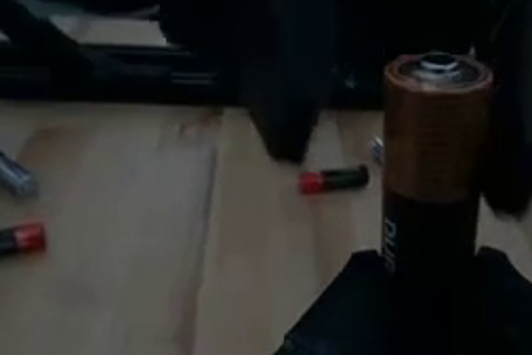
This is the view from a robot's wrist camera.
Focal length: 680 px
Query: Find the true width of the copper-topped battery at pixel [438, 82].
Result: roughly 1.3 centimetres
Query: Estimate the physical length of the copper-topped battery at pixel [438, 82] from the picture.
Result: roughly 2.1 centimetres
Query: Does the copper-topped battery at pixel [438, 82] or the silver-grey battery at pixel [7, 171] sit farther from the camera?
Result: the silver-grey battery
